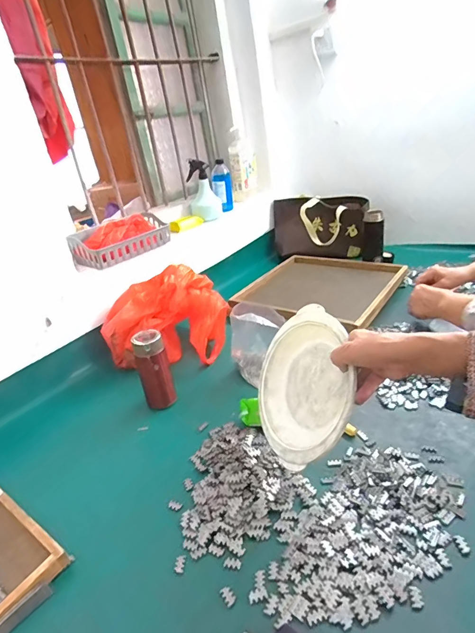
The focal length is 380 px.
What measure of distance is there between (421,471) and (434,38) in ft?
3.20

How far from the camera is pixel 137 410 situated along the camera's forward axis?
2.599ft

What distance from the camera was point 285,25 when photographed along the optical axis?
1.33 m

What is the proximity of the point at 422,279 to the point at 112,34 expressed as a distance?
3.611ft

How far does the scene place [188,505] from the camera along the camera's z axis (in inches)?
22.64

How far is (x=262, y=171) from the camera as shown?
1377 millimetres

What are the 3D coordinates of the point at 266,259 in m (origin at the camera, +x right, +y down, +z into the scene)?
(0.112, -0.221, 1.478)

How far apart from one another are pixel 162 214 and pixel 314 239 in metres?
0.52

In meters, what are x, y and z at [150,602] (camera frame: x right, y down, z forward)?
(-0.107, 0.351, 0.465)

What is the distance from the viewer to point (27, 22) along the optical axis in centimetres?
89.7

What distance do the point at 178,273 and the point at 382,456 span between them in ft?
1.96

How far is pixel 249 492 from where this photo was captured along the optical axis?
568 millimetres

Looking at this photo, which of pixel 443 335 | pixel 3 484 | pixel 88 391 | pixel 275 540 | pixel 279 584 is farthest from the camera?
pixel 88 391

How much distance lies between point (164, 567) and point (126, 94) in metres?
1.22

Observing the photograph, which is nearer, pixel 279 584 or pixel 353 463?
pixel 279 584

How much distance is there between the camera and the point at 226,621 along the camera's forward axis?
438 mm

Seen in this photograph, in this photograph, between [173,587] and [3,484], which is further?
[3,484]

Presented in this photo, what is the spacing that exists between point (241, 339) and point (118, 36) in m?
0.96

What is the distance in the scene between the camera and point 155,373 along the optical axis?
75.2 cm

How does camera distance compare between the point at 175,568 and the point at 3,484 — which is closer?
the point at 175,568

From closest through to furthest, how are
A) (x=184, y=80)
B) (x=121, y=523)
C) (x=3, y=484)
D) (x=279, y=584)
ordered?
(x=279, y=584)
(x=121, y=523)
(x=3, y=484)
(x=184, y=80)

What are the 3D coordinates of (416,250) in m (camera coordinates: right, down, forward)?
(0.600, -0.219, 1.268)

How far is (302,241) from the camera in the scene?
4.385 feet
